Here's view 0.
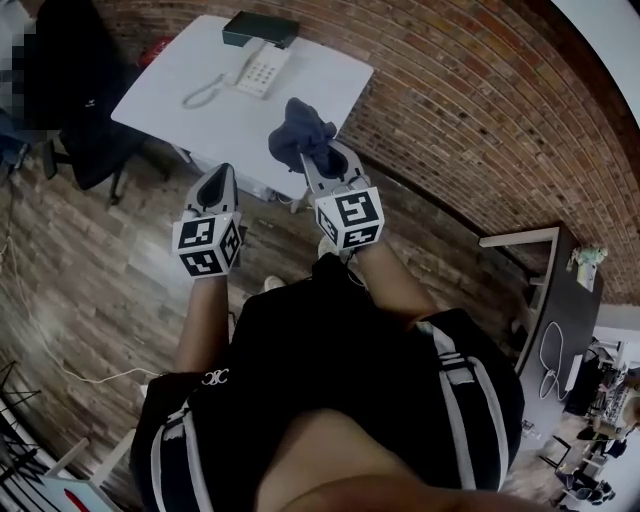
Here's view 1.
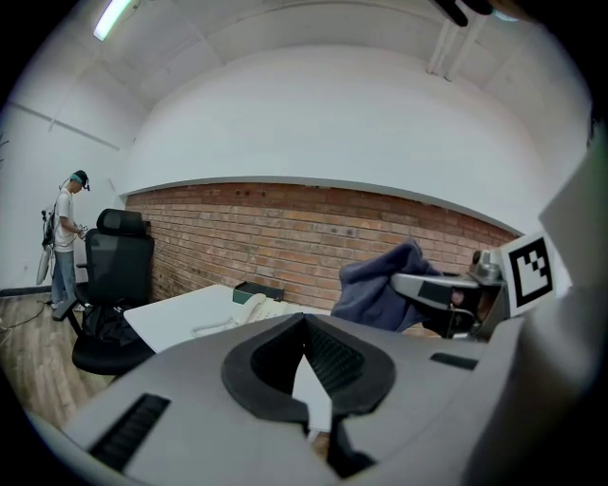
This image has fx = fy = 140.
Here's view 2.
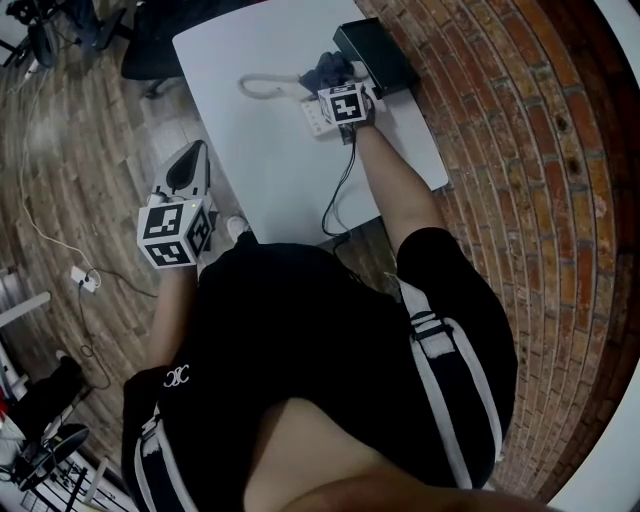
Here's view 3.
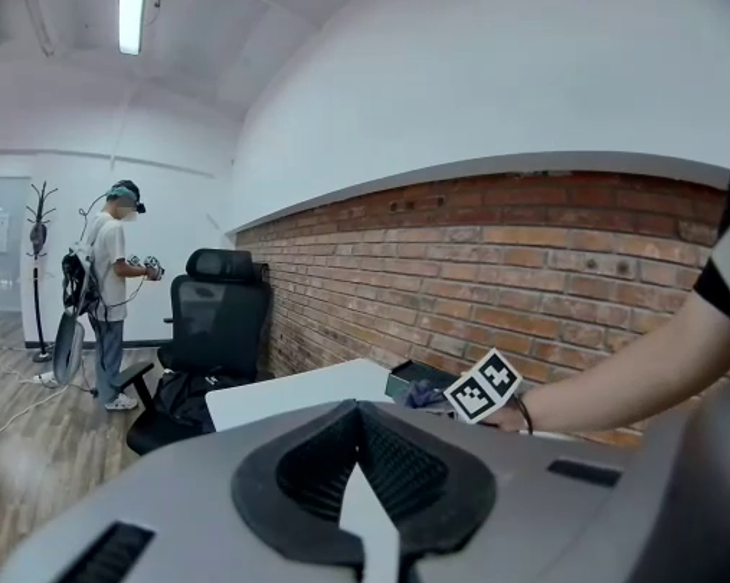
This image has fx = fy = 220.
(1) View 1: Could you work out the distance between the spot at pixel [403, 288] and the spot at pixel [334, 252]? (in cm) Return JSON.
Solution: {"result_cm": 61.3}
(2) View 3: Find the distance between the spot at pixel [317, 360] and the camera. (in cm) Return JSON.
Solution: {"result_cm": 113.8}
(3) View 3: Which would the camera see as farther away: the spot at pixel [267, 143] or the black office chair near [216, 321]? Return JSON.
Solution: {"result": "spot at pixel [267, 143]"}
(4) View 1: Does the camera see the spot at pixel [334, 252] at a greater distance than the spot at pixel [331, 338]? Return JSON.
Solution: {"result": true}
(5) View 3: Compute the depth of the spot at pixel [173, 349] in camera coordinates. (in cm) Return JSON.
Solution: {"result_cm": 83.2}
